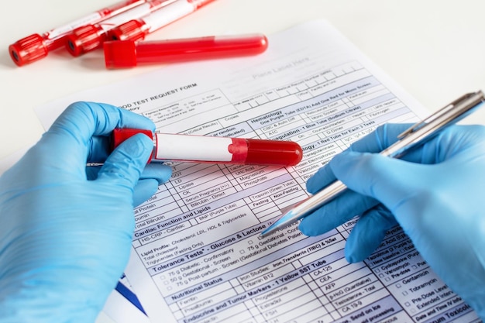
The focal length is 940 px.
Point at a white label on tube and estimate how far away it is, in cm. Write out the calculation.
Pixel: (192, 148)
Edges: (156, 146), (232, 154)
Size in the image = √((232 − 156)² + (154 − 146)²) = 76 px
Real size ≈ 4.3 cm
Distance from the camera = focal length × real size / size in the image = 940 × 4.3 / 76 = 53.2 cm
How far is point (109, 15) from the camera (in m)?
0.647
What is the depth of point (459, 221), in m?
0.487
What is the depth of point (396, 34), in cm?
66.4
